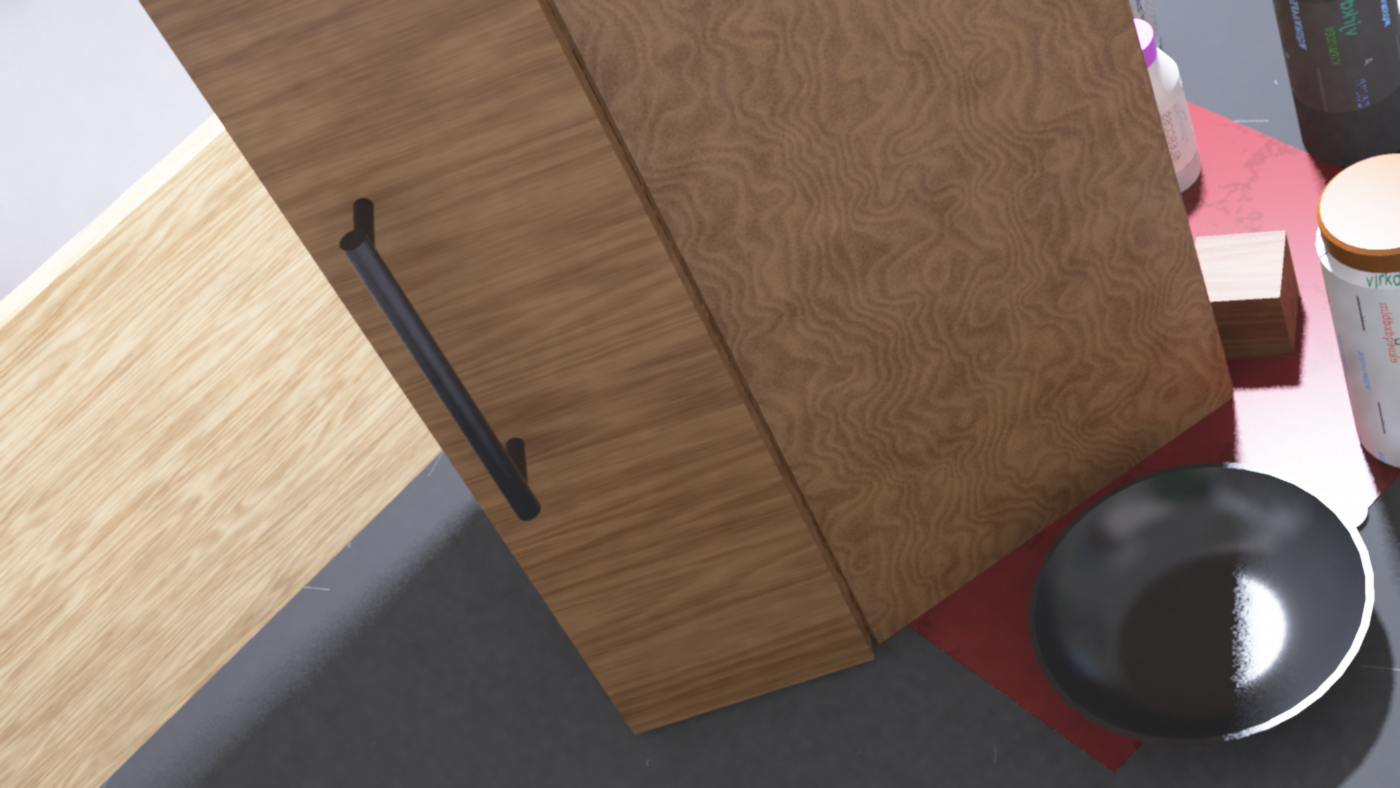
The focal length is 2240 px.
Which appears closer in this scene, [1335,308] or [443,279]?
[443,279]

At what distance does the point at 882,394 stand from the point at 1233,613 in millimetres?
196

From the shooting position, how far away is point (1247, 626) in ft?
3.365

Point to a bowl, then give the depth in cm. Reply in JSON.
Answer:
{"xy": [1200, 603], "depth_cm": 104.3}

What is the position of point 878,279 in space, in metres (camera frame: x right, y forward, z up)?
(0.076, 0.959, 0.049)

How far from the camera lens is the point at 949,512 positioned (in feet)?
3.497

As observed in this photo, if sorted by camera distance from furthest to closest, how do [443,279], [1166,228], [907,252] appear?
1. [1166,228]
2. [907,252]
3. [443,279]

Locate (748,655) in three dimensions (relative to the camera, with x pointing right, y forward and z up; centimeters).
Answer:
(2.3, 107.3, -12.5)

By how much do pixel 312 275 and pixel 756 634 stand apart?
1.685 feet

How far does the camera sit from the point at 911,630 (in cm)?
109.6

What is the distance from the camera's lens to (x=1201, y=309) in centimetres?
107.0

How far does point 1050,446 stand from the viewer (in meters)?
1.074

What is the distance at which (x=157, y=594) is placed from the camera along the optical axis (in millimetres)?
1462

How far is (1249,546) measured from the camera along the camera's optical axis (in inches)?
41.31

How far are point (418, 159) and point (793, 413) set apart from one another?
225mm

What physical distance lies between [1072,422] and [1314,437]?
121 millimetres

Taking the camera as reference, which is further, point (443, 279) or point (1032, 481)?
point (1032, 481)

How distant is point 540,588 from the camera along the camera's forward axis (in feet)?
3.347
